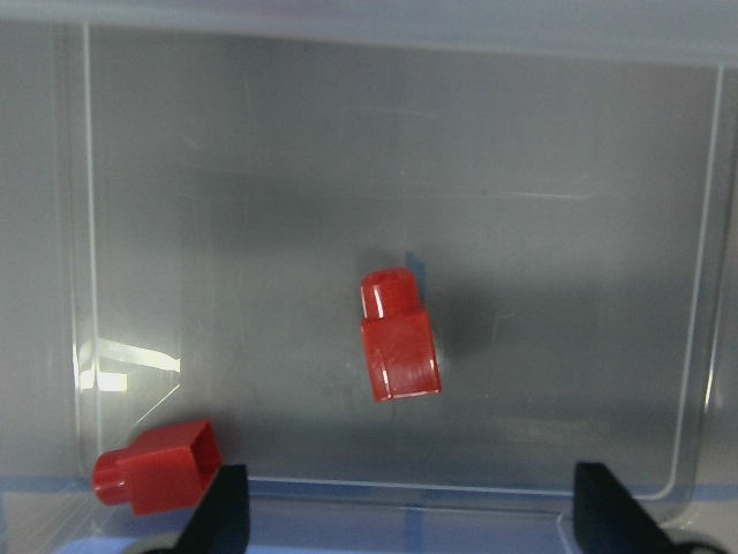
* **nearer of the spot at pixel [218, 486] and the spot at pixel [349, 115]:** The spot at pixel [218, 486]
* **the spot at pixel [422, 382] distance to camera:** 23.7 cm
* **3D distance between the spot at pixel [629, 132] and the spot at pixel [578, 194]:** 3.7 cm
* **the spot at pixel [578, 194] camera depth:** 26.2 cm
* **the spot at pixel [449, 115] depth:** 25.8 cm
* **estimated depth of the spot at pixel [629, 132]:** 25.7 cm
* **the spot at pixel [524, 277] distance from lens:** 26.8 cm
